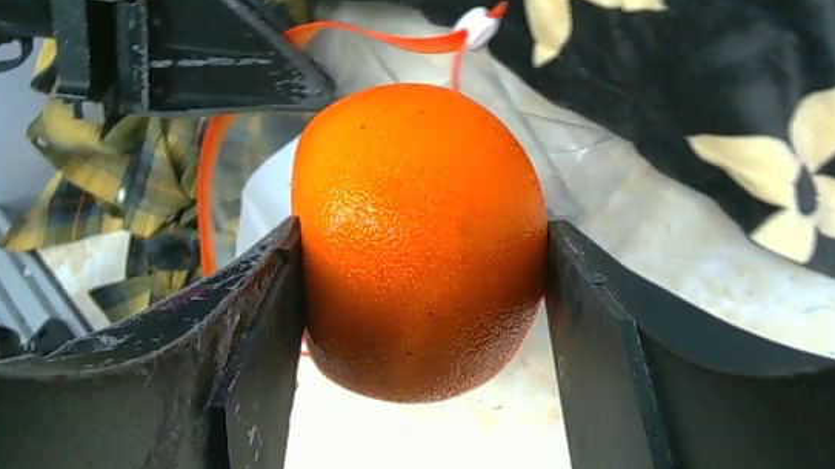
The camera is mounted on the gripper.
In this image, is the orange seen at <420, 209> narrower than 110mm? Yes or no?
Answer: yes
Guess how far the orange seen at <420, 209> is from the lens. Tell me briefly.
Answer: Maybe 121mm.
